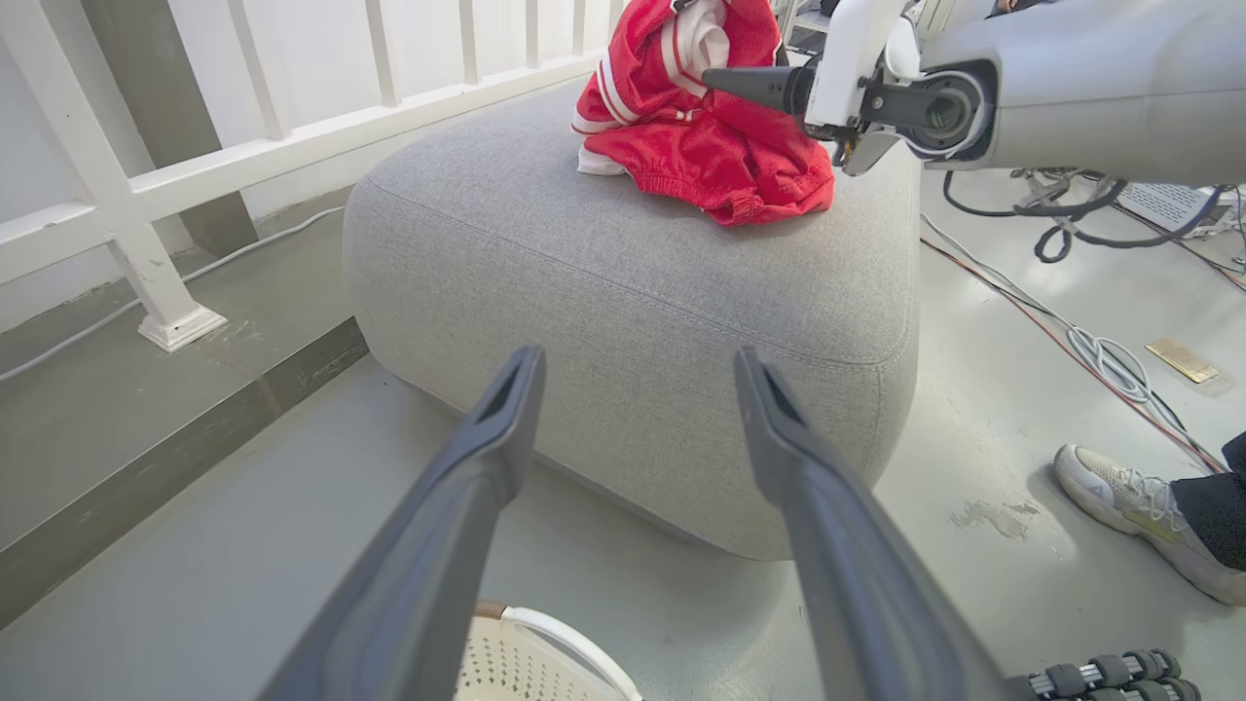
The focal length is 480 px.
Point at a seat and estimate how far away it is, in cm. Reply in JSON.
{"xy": [632, 273], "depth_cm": 35.8}
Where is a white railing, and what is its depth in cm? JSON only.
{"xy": [126, 195], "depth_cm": 46.7}
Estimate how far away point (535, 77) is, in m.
1.016
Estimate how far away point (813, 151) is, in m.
0.377
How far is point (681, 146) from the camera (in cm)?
37.9
